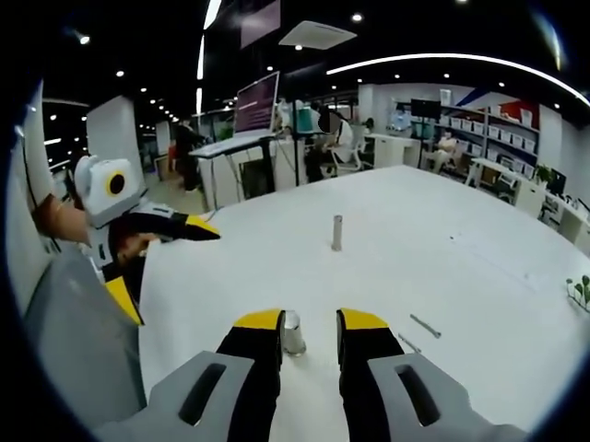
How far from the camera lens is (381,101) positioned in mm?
4706

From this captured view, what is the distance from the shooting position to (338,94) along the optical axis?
4912 mm

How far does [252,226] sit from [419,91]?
19.346 ft

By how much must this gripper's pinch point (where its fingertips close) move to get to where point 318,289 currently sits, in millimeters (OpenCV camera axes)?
(15, 29, 136)

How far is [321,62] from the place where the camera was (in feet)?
4.474

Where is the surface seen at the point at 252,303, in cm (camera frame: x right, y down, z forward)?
(-7.1, 10.6, 24.0)

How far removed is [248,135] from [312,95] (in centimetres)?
139.7

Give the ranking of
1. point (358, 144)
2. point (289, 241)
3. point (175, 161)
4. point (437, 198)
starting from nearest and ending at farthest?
point (289, 241), point (437, 198), point (358, 144), point (175, 161)

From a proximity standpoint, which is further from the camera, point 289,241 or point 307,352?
point 289,241

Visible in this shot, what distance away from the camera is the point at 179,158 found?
9.676 feet

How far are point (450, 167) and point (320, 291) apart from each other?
14.136 ft

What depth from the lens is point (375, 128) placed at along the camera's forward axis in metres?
5.080

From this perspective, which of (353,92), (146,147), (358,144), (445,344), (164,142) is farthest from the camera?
(353,92)

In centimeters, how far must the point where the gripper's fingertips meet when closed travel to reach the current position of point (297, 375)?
9.6

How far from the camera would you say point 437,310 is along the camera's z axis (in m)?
0.200

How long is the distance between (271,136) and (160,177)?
194.25 inches

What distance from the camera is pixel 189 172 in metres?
3.025

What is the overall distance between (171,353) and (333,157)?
2.244m

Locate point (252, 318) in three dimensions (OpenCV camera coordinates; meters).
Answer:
(-0.027, 0.048, 0.089)

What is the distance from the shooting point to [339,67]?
3.733 metres

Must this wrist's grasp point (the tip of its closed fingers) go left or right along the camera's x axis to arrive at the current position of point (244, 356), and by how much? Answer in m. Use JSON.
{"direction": "left", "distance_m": 0.028}

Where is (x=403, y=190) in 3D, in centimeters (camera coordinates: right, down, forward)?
(33.5, -11.7, 60.2)

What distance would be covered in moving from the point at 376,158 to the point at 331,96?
3.216 metres

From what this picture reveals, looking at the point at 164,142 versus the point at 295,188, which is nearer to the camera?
the point at 295,188

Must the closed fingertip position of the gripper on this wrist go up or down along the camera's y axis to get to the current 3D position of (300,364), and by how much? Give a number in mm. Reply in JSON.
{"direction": "down", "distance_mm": 84}

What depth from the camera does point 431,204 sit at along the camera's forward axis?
494 mm

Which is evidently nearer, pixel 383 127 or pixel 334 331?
pixel 334 331
